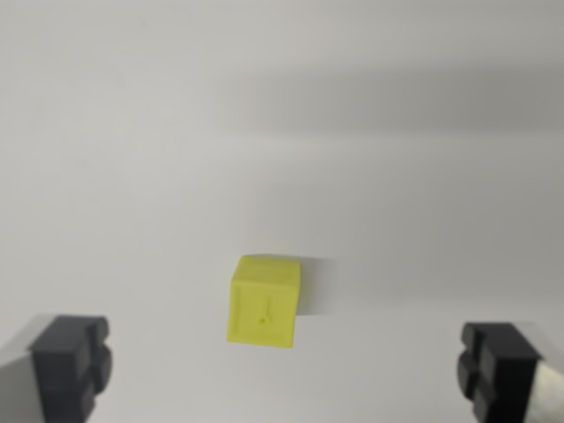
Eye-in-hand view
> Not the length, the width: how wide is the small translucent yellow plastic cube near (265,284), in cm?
~5.2 cm
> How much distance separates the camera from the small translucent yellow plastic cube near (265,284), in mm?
~350 mm
